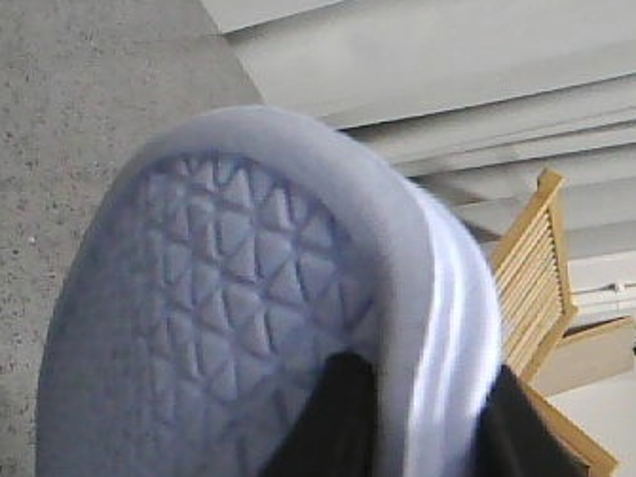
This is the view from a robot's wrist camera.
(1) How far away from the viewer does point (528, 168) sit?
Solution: 42.9 in.
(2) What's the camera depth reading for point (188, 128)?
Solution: 6.0 in.
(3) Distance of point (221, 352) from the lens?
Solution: 5.5 in.
